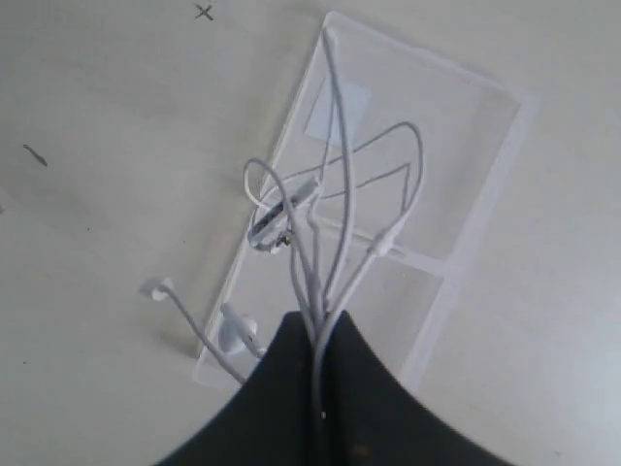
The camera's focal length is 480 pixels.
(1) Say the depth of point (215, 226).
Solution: 9.7 inches
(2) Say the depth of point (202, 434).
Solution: 2.8 inches
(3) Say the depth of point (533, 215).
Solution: 10.1 inches
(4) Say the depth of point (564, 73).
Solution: 9.8 inches
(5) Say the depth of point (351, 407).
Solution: 3.0 inches
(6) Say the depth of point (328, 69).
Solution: 9.5 inches
